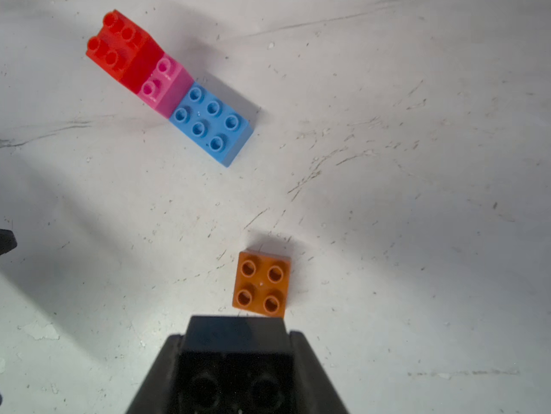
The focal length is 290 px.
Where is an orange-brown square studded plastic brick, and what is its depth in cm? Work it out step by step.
Location: (261, 281)
Edges: (235, 280), (287, 287)
Apparent size = √((287 − 235)² + (287 − 280)²) = 52 px
Physical size ≈ 3.2 cm
Distance from the camera = focal length × physical size / apparent size = 290 × 3.2 / 52 = 17.8 cm
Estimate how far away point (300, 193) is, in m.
0.193
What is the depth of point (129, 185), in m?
0.224
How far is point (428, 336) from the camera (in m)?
0.167
